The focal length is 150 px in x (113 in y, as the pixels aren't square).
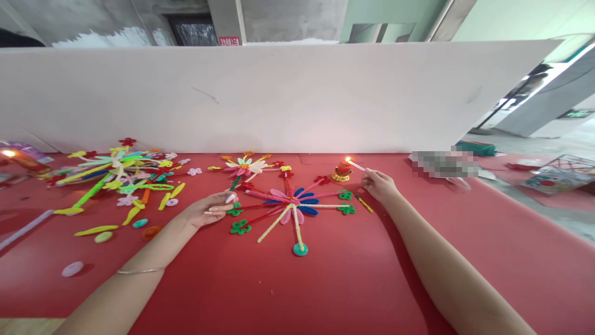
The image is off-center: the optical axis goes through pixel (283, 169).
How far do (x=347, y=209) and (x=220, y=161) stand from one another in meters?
0.467

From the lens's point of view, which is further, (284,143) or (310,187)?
(284,143)

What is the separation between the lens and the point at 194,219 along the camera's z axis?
0.302 metres

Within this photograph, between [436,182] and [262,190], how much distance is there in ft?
1.722

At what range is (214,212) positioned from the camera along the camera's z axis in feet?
0.965

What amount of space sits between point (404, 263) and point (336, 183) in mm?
257

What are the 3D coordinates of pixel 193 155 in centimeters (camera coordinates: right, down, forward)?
(-36.9, -7.6, 61.9)

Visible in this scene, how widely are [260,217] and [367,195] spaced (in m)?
0.296

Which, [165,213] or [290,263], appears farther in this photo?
[165,213]

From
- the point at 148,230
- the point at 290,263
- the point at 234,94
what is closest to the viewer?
the point at 290,263

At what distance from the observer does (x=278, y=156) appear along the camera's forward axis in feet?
1.921

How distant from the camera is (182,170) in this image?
0.519 meters

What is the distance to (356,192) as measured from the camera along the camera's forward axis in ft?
1.388

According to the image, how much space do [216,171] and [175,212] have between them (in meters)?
0.189

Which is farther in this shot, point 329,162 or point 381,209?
point 329,162

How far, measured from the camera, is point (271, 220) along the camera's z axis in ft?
1.116

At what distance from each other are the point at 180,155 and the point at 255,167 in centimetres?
36.3

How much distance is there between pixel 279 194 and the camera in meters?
0.405

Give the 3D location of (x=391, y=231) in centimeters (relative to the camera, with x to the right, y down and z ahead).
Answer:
(23.1, 17.6, 32.2)

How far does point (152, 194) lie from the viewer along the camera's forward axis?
0.418 m

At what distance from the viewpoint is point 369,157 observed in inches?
23.28

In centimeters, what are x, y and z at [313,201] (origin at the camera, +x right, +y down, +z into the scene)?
(7.8, 10.9, 38.6)

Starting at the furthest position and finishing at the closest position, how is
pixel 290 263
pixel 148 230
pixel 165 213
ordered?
pixel 165 213
pixel 148 230
pixel 290 263
